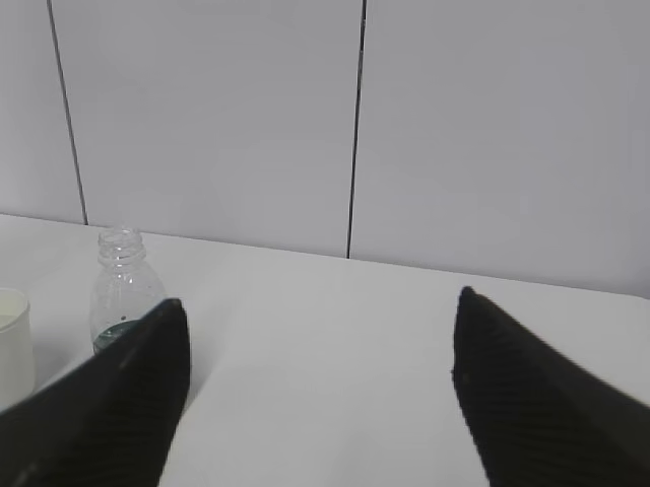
1. If I wanted my jaws lined up with the bottle at (x=120, y=288), how far would I slide sideways?
left by 14.5 centimetres
2. Checking: how far is the bottle at (x=120, y=288) from my camera right now?
36.8 centimetres
3. Would you say the cup at (x=13, y=346) is left or right of the gripper?
left
4. How far in front of the tool tip does the cup at (x=13, y=346) sit along the tool axis, ignoring sideways offset?
24.9 centimetres
5. From the hand camera, give the cup at (x=13, y=346)'s vertical offset from the gripper centerline.
down by 19.4 centimetres
